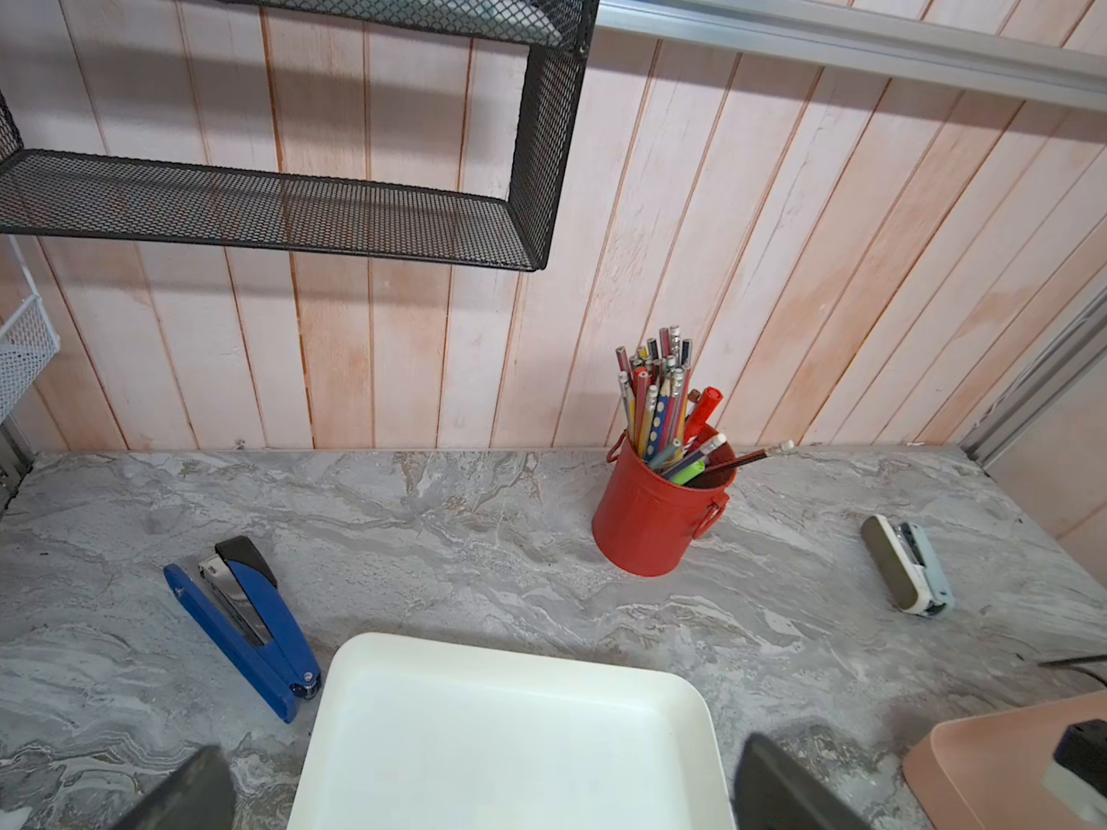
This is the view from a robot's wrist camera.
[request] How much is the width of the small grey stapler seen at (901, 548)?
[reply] About 0.055 metres
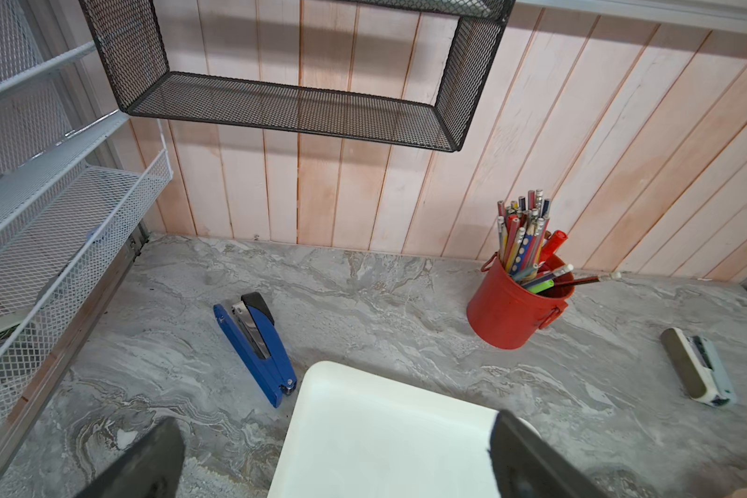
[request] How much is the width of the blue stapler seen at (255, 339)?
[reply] About 0.050 metres
